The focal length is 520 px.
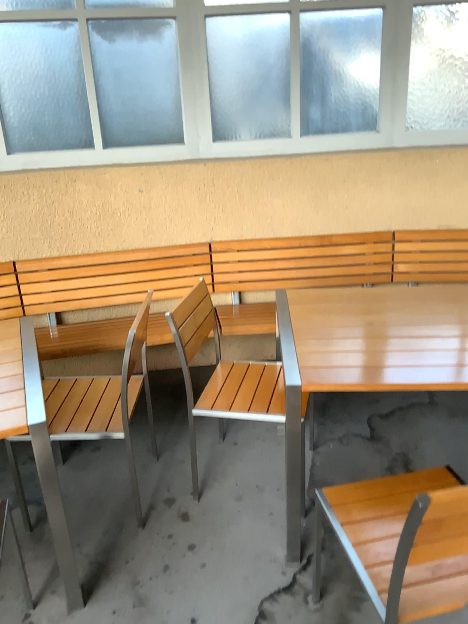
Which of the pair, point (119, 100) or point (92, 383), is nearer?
point (92, 383)

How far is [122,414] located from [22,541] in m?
0.64

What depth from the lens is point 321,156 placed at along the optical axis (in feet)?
9.71

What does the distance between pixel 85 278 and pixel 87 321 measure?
1.07 ft

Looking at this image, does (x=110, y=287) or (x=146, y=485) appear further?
(x=110, y=287)

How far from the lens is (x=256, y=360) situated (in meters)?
3.08

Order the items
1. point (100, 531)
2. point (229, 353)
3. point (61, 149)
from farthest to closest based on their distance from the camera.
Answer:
1. point (229, 353)
2. point (61, 149)
3. point (100, 531)

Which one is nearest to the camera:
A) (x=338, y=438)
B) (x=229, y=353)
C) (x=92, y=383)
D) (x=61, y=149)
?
(x=92, y=383)

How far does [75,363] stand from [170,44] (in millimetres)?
1832

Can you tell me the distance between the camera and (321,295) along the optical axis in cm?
234

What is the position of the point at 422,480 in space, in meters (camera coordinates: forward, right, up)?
(1.60, 0.58, -0.54)

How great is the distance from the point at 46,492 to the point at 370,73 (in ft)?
8.92

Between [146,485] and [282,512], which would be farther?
[146,485]

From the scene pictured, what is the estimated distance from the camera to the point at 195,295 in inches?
89.1

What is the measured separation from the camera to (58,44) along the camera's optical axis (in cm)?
274

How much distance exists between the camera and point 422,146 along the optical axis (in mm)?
2990

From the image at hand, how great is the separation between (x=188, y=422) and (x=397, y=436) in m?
1.07

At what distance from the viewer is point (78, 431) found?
187 cm

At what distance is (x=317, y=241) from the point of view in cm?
308

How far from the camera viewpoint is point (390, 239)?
3.06m

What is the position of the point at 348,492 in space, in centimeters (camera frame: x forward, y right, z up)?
(156, 35, -57)

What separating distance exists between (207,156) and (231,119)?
0.28 meters

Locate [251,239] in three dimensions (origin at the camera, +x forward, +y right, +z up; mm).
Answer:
(3076, 108, 395)
